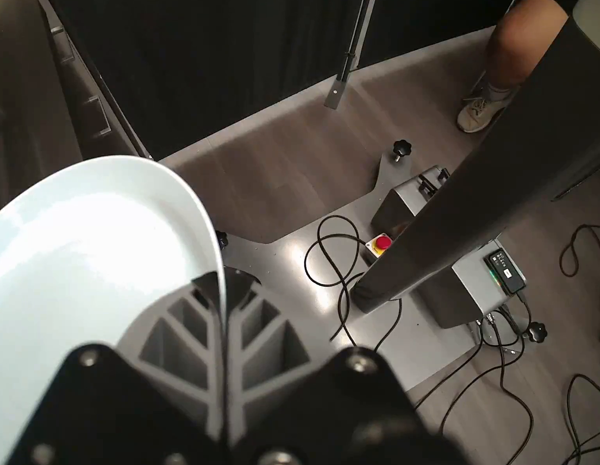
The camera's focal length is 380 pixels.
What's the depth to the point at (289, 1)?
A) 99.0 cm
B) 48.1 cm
A)
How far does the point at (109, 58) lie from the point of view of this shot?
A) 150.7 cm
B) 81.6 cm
B)
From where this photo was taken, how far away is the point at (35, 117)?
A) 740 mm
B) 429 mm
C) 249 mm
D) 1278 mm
B)
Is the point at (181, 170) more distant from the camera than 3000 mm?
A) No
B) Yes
A)
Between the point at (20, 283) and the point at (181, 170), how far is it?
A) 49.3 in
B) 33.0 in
A)
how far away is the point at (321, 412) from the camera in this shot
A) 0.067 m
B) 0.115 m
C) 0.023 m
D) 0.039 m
A)
